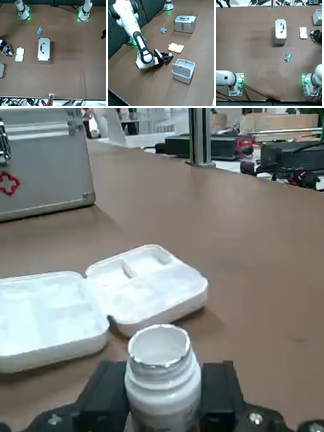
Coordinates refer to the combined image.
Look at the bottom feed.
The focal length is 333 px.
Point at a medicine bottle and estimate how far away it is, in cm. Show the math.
Pixel: (161, 399)
Edge pixels: (126, 393), (201, 393)
Apparent size = 201 - 126 = 75 px
True size ~ 2.8 cm
Distance from the camera = focal length * true size / apparent size = 333 * 2.8 / 75 = 12.4 cm
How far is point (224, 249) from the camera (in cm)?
36.8
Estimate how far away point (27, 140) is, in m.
0.457
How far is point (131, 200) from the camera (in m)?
0.568
